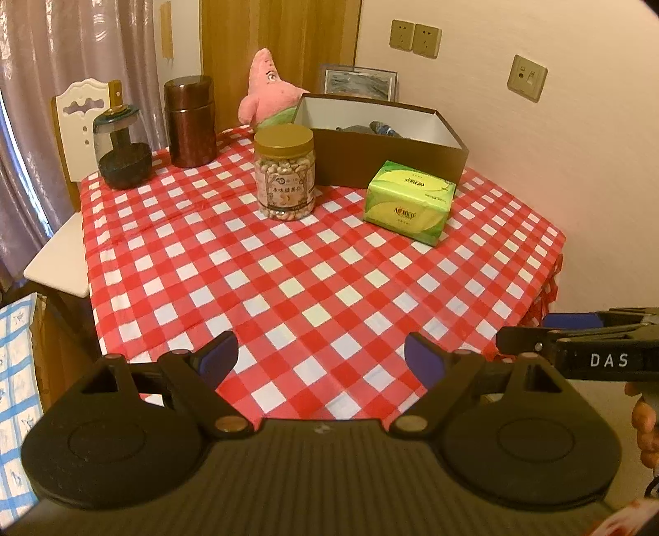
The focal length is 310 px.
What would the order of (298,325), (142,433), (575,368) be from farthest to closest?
(298,325) > (575,368) > (142,433)

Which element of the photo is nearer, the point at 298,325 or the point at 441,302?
the point at 298,325

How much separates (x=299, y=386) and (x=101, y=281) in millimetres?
329

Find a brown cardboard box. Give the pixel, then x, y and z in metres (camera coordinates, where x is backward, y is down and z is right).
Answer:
(396,159), at (-0.536, -0.188, 0.136)

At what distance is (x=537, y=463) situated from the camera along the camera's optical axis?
0.038 metres

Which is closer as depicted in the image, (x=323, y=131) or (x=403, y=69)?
(x=323, y=131)

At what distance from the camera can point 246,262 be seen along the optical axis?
43.5 centimetres

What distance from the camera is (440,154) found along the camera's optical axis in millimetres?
520

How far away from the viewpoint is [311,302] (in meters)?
0.394

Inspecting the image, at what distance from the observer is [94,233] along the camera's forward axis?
1.448 ft

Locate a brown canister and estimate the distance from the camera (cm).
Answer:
[190,122], 54.7 cm

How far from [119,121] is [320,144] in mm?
399

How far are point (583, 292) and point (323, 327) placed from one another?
67.0 cm

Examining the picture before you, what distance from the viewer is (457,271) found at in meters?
0.449

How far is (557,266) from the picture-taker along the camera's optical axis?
57.3 cm

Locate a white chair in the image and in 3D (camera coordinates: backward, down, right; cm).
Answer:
(76, 120), at (-74.7, -50.6, -87.9)

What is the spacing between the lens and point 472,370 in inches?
3.09

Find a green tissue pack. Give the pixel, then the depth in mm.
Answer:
[410,202], 447 mm

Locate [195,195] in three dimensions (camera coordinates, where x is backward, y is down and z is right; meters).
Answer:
(-0.543, -0.125, -0.241)

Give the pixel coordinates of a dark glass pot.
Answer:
(122, 151)

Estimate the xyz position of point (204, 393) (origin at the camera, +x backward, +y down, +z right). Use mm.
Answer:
(-69, 34, -30)

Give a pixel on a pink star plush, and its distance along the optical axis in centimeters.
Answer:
[270, 93], 64.7 centimeters

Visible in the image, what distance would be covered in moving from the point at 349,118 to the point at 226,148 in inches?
12.38
